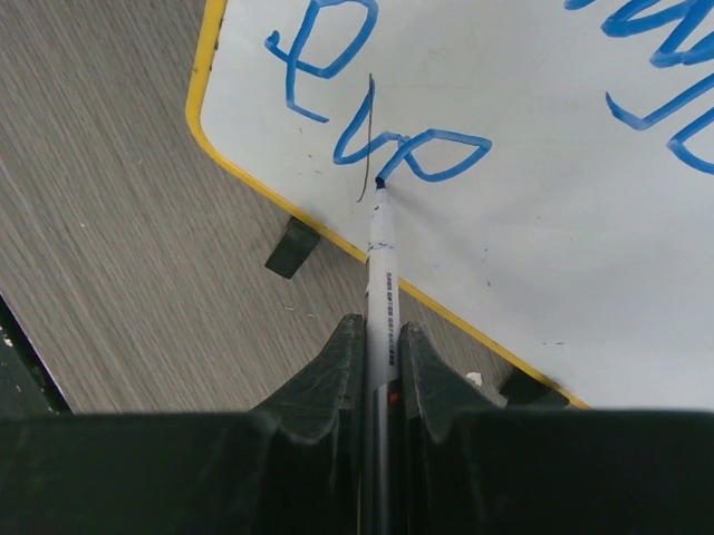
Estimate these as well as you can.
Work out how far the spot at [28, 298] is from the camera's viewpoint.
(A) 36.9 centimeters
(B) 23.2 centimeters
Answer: B
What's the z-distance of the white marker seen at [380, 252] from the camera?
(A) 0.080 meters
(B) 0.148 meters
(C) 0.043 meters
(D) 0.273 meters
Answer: B
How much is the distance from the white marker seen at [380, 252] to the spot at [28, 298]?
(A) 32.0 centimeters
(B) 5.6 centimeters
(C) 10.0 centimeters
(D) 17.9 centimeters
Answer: D
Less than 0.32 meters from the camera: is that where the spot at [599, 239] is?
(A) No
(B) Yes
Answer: B
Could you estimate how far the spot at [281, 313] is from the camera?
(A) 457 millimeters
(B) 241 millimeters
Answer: B
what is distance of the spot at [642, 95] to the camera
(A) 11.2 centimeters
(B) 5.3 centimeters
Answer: A
